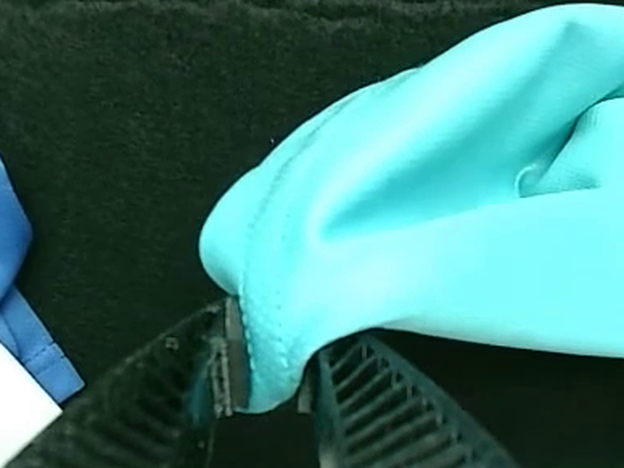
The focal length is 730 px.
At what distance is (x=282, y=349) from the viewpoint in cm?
13.1

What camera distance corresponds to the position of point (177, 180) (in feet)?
0.759

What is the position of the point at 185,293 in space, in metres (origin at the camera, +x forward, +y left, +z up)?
(0.241, 0.041, -0.020)

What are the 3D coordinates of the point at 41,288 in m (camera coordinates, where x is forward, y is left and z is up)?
(0.243, 0.089, -0.018)

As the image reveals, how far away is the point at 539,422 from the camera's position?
25.0 centimetres

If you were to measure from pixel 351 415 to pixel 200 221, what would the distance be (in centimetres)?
13.8

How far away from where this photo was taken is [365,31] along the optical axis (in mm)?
215

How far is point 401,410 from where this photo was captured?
0.345 ft

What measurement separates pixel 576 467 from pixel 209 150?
0.164 m

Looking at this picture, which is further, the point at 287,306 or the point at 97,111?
the point at 97,111

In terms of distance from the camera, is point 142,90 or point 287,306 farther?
point 142,90

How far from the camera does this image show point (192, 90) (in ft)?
0.733

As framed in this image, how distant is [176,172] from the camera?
0.757 feet

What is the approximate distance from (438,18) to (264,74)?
0.054 metres

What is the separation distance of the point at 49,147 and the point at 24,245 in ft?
0.104

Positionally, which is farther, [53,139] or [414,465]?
[53,139]

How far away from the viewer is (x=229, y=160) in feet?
0.749
